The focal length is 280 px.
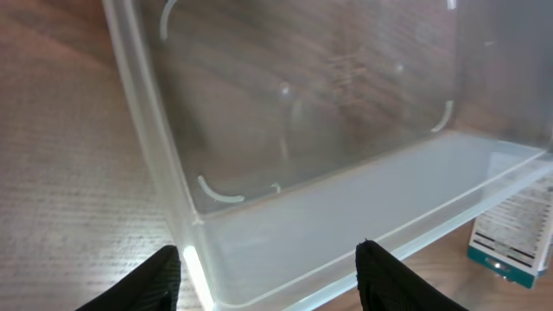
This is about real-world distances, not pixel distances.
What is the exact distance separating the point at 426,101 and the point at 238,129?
0.21 metres

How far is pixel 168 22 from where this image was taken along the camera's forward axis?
0.558 ft

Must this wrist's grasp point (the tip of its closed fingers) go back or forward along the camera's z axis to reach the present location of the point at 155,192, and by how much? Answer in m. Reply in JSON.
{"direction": "forward", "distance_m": 0.093}

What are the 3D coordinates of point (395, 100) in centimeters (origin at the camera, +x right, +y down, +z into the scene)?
(11.3, -5.4, 27.1)

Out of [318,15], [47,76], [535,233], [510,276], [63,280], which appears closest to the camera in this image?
[47,76]

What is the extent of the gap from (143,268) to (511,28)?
1.457 ft

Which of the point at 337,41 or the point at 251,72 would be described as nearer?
the point at 251,72

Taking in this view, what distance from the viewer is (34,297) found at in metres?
0.17

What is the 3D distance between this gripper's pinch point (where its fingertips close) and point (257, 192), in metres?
0.13

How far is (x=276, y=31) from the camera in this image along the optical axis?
0.20 m

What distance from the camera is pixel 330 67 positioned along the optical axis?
0.753ft

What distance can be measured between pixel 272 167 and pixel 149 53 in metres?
0.12

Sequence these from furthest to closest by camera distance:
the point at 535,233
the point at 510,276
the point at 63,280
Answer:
the point at 510,276, the point at 535,233, the point at 63,280

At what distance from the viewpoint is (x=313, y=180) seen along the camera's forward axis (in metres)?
0.25

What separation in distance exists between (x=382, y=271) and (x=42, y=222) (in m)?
0.19

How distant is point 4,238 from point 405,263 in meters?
0.36

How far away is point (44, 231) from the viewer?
16.5 cm

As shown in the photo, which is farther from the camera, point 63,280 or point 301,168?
point 301,168

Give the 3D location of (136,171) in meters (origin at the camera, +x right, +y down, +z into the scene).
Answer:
(-0.092, 0.010, 0.180)

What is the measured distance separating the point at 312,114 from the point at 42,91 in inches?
6.90

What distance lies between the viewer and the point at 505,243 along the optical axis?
34.1 cm

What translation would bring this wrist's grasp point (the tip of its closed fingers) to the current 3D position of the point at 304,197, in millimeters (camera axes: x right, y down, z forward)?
(24, 2, 151)

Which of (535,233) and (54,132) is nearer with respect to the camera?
(54,132)

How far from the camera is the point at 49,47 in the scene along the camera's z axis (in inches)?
5.82

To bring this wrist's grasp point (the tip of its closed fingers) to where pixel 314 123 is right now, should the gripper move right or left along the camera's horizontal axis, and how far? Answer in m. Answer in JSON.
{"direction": "right", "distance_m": 0.031}

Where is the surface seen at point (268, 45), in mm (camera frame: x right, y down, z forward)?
(-7, -80, 202)

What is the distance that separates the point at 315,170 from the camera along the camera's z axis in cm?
24.5
